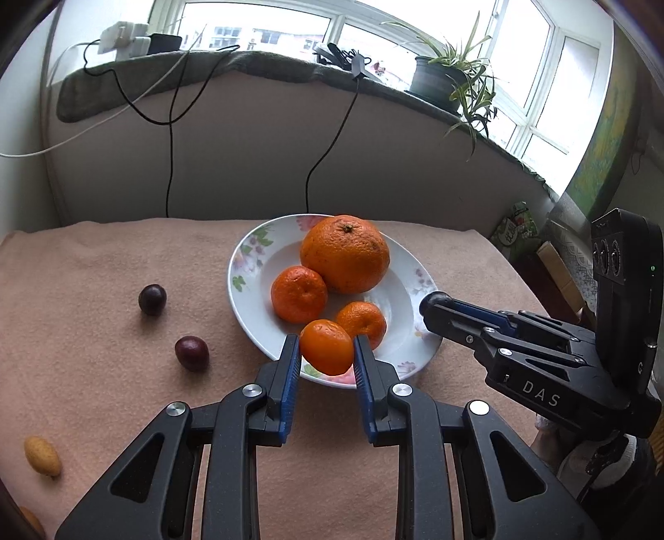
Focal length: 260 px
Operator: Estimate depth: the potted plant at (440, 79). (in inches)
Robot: Its depth is about 14.7 inches.
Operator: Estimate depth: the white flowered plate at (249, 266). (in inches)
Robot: Its depth is about 7.5 inches.
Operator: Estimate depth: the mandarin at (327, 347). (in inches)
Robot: Its depth is about 4.2 inches.
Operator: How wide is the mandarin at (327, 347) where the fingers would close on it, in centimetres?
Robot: I'd estimate 2.7 centimetres.
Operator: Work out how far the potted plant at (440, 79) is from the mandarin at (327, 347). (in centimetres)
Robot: I'd say 56.6 centimetres.
